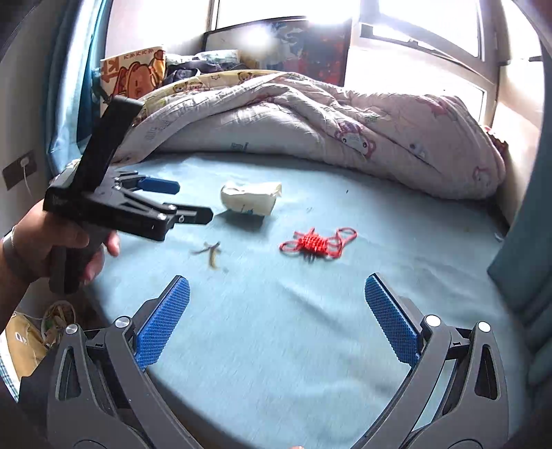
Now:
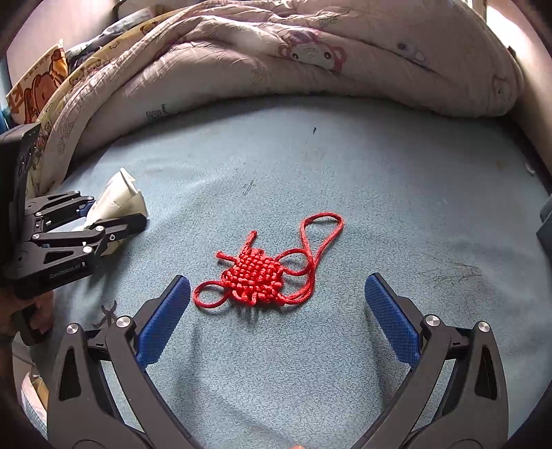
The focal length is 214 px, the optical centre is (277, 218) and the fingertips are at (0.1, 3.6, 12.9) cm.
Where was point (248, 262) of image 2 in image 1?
[312, 237]
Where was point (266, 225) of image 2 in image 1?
[319, 226]
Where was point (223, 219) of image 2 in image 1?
[296, 220]
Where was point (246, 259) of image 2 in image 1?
[310, 235]
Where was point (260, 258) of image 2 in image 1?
[317, 236]
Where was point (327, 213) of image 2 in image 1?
[349, 228]
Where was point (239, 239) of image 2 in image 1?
[305, 229]
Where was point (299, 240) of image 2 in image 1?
[335, 236]
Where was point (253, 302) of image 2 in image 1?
[314, 251]
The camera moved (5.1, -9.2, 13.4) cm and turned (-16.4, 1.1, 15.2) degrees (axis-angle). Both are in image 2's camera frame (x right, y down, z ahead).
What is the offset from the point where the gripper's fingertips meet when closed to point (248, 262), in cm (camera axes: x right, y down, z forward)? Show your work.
In image 1: (312, 237)
Lens distortion: small
Corrected for the turn = (312, 237) rotated by (16.4, -1.1, -15.2) degrees = (304, 166)
Shift in y = 166 - 262 = -96 px
Pixels from centre = 166 - 218 = -52 px
Depth = (focal length × move down - pixels from centre × move ahead) / shift = (214 × (-9.2) - (-52) × 13.4) / (-96) = (-1968.8 - (-696.8)) / (-96) = -1272 / (-96) = 13.2 cm
Right of the camera = (x - centre x) × depth / focal length = (248 - 277) × 13.2 / 214 = -1.8 cm
Down from the camera = (y - centre y) × depth / focal length = (262 - 218) × 13.2 / 214 = 2.7 cm
From the fingertips = (right, down, depth) - fingertips = (-1.8, 2.7, 13.2) - (0.1, 3.6, 12.9) = (-1.9, -0.9, 0.3) cm
Would the fingertips close on that exact spot? yes
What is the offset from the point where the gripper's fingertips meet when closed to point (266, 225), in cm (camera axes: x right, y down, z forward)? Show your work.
In image 1: (319, 226)
Lens distortion: small
Corrected for the turn = (319, 226) rotated by (16.4, -1.1, -15.2) degrees = (309, 153)
Shift in y = 153 - 225 = -72 px
Pixels from centre = 153 - 218 = -65 px
Depth = (focal length × move down - pixels from centre × move ahead) / shift = (214 × (-9.2) - (-65) × 13.4) / (-72) = (-1968.8 - (-871)) / (-72) = -1097.8 / (-72) = 15.2 cm
Right of the camera = (x - centre x) × depth / focal length = (266 - 277) × 15.2 / 214 = -0.8 cm
Down from the camera = (y - centre y) × depth / focal length = (225 - 218) × 15.2 / 214 = 0.5 cm
From the fingertips = (right, down, depth) - fingertips = (-0.8, 0.5, 15.2) - (0.1, 3.6, 12.9) = (-0.9, -3.1, 2.3) cm
Would the fingertips close on that exact spot? no
